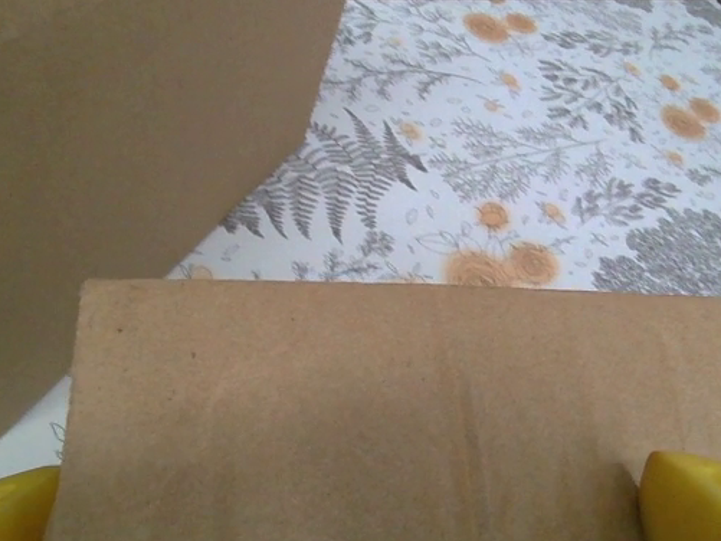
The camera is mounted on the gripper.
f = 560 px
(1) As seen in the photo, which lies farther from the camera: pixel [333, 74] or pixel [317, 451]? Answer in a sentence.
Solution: Pixel [333, 74] sits farther back.
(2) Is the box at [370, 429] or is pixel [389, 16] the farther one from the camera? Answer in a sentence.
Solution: Pixel [389, 16] is the more distant one.
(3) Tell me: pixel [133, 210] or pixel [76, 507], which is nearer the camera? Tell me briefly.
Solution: pixel [76, 507]
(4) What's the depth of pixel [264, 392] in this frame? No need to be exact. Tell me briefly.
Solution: Depth: 90 mm.
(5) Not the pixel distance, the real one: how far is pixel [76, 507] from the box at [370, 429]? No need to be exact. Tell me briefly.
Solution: Approximately 44 mm.
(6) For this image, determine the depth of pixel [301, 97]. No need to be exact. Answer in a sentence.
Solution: Its depth is about 295 mm.
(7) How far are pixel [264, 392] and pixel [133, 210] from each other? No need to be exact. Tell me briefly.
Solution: Estimated: 139 mm.
